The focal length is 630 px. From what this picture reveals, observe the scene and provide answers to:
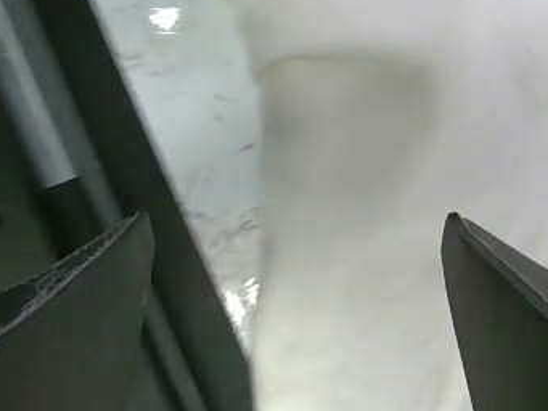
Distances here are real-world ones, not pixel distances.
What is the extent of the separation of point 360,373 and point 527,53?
112mm

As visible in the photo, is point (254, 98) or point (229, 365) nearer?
point (254, 98)

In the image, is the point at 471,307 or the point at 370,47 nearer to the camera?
the point at 471,307

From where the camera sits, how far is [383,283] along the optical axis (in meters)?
0.20

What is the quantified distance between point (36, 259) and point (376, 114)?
116 mm

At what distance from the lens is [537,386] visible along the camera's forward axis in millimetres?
90

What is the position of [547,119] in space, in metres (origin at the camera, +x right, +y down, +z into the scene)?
(0.079, -0.025, 0.177)

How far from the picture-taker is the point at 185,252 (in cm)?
20.5

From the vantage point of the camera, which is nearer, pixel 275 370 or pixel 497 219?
pixel 497 219

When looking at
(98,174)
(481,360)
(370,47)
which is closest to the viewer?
(481,360)

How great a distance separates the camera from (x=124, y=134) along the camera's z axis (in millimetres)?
199

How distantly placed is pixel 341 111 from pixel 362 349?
3.00 inches

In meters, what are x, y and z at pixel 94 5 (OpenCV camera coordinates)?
(-0.055, -0.061, 0.190)

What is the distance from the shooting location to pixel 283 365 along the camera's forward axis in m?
0.21

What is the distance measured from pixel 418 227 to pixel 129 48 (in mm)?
104

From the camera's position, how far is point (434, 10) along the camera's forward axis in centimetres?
17.4

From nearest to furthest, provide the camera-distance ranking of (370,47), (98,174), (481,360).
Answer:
(481,360)
(370,47)
(98,174)

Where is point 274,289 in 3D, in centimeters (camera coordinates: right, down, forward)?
(0.0, 2.6, 20.4)

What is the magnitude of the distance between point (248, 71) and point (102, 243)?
0.265 ft

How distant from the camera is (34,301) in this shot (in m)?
0.10

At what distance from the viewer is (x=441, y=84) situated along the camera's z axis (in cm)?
17.9

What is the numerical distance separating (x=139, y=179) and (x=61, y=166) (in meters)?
0.02

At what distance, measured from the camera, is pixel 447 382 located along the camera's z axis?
0.20 meters
